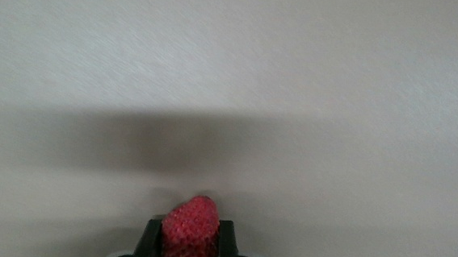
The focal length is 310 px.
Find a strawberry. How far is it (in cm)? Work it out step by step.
Pixel: (191, 226)
Edges: (162, 236), (218, 236)
Span in the image = 218 - 162 = 56 px
Physical span ≈ 2.5 cm
Distance = focal length * physical span / span in the image = 310 * 2.5 / 56 = 13.8 cm
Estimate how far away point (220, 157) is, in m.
0.158
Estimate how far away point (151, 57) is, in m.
0.151
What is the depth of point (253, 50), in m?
0.157
